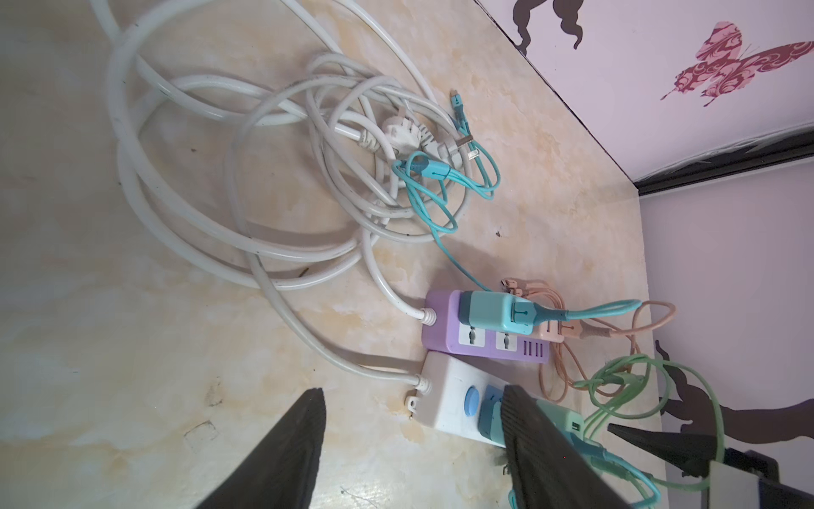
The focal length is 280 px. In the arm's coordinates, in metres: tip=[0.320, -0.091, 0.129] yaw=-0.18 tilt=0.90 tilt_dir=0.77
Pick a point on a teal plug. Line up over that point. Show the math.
Teal plug: at (493, 315)
Spot straight below the gripper: (300, 360)
Offset right in the picture ≈ 0.116 m
Offset up in the picture ≈ 0.026 m
Picture right, in the arm's axes = (cos(yaw), sin(yaw)) = (cos(-0.18), sin(-0.18)) = (0.984, -0.179)
Picture up, in the arm's axes = (-sin(yaw), cos(yaw)) = (0.179, 0.984)
Move = offset right × picture right + offset up × picture up = 0.116 × (0.984, -0.179) + 0.026 × (0.179, 0.984) = (0.119, 0.005) m
New position = tip + move = (0.320, -0.091) + (0.119, 0.005) = (0.439, -0.086) m
Distance to move = √(0.119² + 0.005²) = 0.119 m
Lined up already (within 0.02 m)? 0.119 ≥ 0.02, so no
